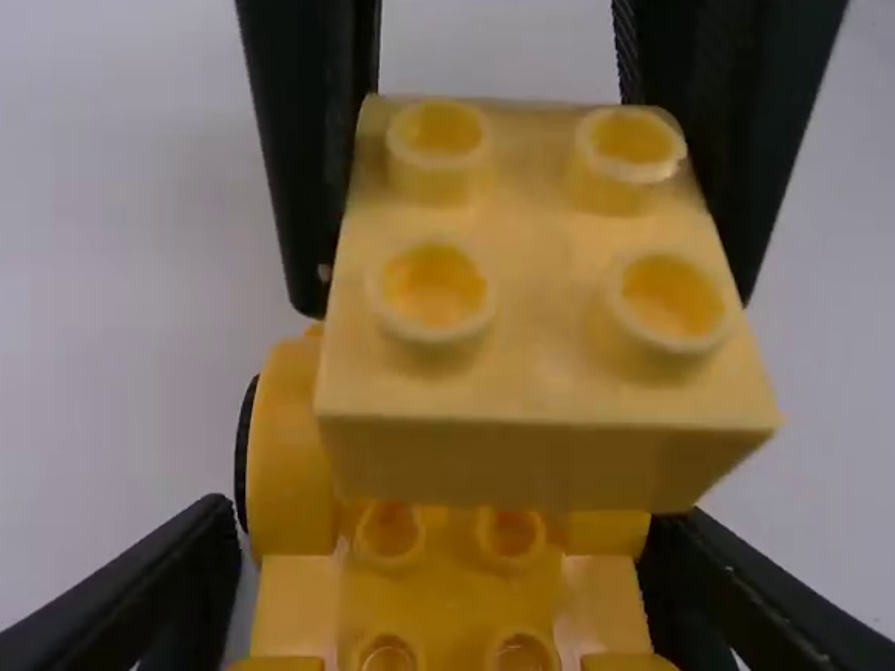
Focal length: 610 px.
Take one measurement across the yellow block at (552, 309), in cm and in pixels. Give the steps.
Real size ≈ 3.9 cm
Endpoints: (541, 507), (564, 107)
Size in pixels = √((564 - 541)² + (507 - 107)²) = 401 px
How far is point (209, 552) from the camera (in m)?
0.083
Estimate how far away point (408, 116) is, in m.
0.056
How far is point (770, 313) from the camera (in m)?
0.139
